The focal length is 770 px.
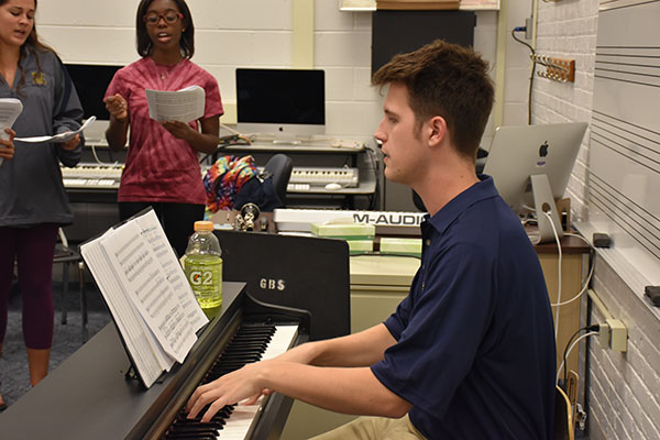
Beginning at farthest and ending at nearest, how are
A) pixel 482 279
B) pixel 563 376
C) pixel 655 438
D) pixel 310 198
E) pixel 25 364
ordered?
1. pixel 310 198
2. pixel 25 364
3. pixel 563 376
4. pixel 655 438
5. pixel 482 279

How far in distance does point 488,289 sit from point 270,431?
0.54 meters

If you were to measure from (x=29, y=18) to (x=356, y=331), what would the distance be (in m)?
1.61

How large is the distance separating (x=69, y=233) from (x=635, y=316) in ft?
12.8

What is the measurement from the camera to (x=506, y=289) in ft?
4.48

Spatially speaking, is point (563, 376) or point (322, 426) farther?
point (563, 376)

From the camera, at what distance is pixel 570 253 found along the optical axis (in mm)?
2881

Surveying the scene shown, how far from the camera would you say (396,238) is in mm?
2828

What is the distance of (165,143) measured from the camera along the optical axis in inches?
123

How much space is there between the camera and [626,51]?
2.41 m

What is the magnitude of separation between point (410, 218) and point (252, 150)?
207 centimetres

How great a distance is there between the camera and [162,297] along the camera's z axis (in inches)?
59.0

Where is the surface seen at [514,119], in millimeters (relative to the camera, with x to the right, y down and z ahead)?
(1227, -670, 5133)

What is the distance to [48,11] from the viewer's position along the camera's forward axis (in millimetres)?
5211

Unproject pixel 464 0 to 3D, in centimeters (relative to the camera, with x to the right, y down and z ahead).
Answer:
(84, -137, 482)

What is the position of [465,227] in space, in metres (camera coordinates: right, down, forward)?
(0.24, 0.01, 1.39)

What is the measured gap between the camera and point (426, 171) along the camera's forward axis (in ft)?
4.94

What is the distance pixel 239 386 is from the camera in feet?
4.75

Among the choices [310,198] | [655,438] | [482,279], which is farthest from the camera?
[310,198]

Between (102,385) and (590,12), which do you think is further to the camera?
(590,12)

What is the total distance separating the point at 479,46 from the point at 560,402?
3.93m

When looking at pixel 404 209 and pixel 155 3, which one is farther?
pixel 404 209

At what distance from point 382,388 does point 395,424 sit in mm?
409
